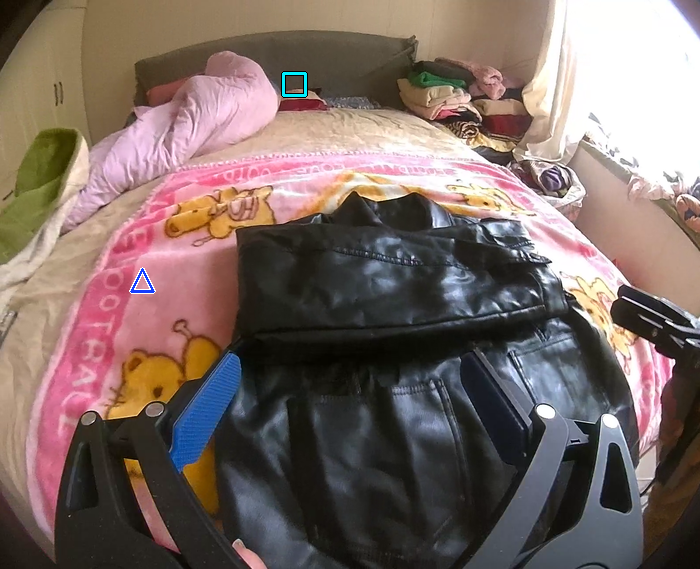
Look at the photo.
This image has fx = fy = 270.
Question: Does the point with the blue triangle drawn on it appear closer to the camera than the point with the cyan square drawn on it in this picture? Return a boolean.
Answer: true

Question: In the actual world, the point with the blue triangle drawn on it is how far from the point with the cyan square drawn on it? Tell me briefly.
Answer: I get 186.5 centimetres.

